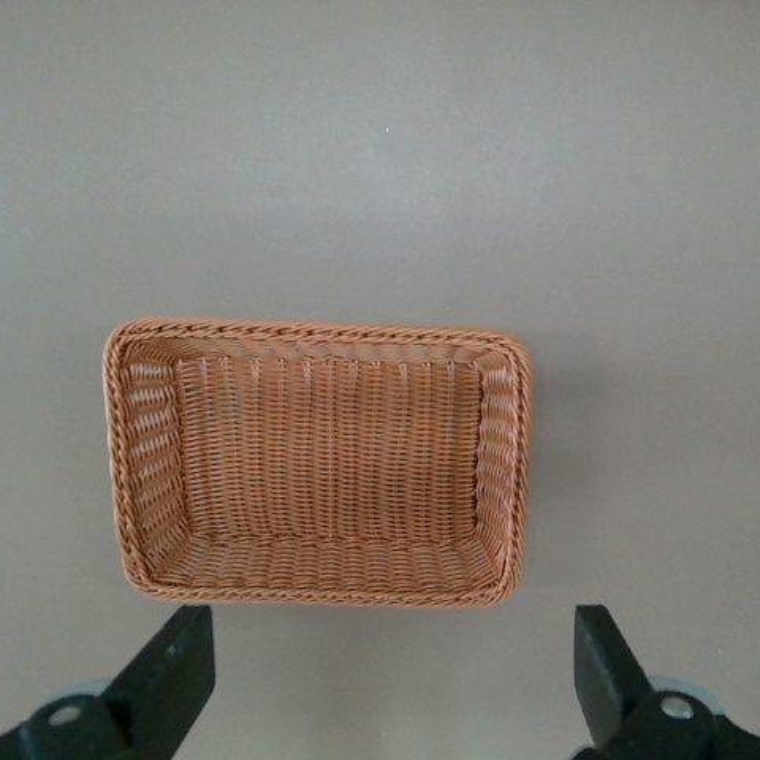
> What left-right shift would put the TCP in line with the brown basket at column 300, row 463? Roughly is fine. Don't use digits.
left eleven centimetres
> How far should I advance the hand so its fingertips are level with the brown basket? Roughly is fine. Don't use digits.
forty centimetres
